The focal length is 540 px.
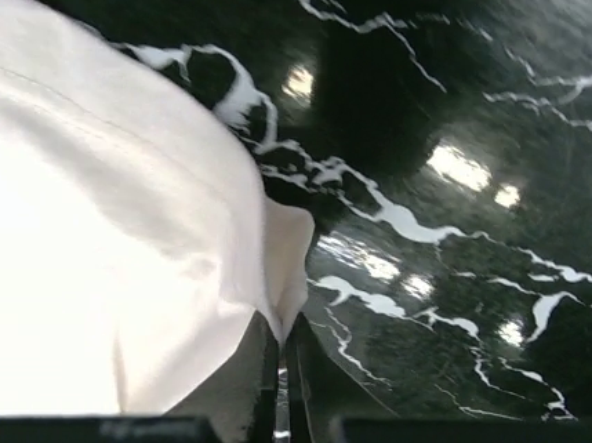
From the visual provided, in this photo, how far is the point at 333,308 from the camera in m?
0.175

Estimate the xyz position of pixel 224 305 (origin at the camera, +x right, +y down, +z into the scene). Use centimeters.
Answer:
(-2.2, 2.6, 16.8)

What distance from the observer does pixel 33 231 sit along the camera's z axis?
0.554 ft

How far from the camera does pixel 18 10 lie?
125 mm

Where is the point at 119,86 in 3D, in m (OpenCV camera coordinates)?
(-0.043, -0.033, 0.133)

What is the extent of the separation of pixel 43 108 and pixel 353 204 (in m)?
0.085

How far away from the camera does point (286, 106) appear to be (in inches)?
5.14

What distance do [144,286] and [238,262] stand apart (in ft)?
0.128

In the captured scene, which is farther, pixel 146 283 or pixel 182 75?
pixel 146 283

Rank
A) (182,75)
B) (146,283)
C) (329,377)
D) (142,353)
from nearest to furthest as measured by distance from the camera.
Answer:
(329,377), (182,75), (146,283), (142,353)

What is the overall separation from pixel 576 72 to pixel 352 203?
59 millimetres

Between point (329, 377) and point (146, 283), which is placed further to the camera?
point (146, 283)

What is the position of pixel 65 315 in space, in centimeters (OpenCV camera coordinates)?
(-8.5, 3.5, 19.5)

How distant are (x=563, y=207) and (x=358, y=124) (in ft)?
0.180

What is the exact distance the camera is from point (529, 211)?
0.136 metres

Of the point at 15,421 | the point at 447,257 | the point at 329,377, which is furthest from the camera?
the point at 447,257

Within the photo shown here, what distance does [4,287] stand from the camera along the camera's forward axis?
19.2 centimetres

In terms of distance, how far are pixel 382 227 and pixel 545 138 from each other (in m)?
0.046

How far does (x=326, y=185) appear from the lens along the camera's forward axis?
0.469 feet

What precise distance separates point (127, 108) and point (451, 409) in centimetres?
15.4

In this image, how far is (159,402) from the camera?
211mm

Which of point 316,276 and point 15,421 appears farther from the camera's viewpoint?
point 316,276

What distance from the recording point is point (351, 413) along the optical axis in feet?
0.258
